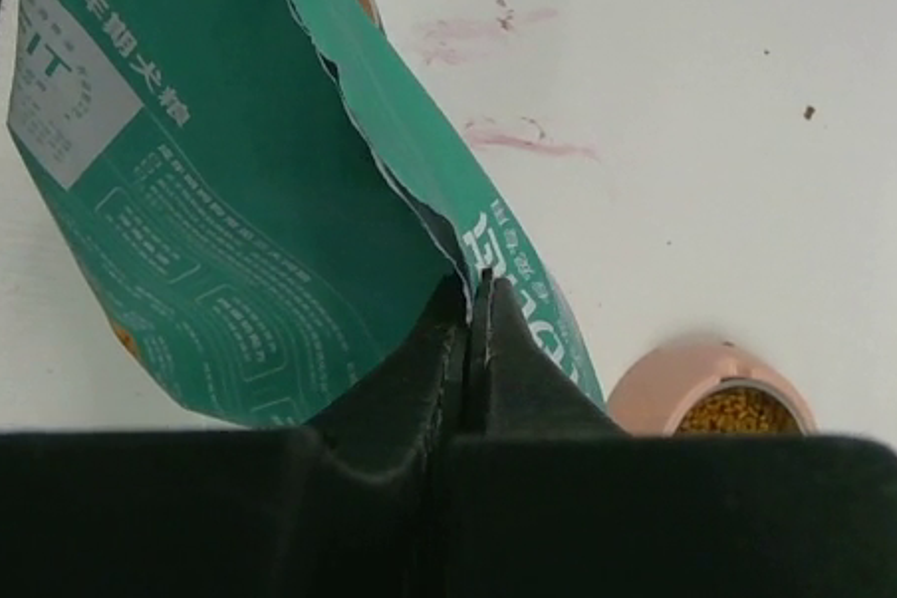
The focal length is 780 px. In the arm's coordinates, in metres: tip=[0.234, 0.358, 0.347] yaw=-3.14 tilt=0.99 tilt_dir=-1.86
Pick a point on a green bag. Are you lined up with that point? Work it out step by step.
Green bag: at (264, 197)
Going straight down, the gripper lands at: (272, 258)
Error right in the picture ~ -0.035 m
Error up in the picture ~ 0.021 m
Picture right, in the arm's axes = (cos(yaw), sin(yaw)) = (cos(-3.14), sin(-3.14)) = (-1.000, -0.002)
Picture up, in the arm's axes = (-sin(yaw), cos(yaw)) = (0.002, -1.000)
Move = error right * picture right + error up * picture up = -0.035 * (-1.000, -0.002) + 0.021 * (0.002, -1.000) = (0.035, -0.021) m
Goal = tip + move = (0.234, 0.358) + (0.035, -0.021) = (0.269, 0.337) m
Length of the move = sqrt(0.035**2 + (-0.021)**2) = 0.041 m
Lined up (within 0.02 m)? 0.041 >= 0.02, so no
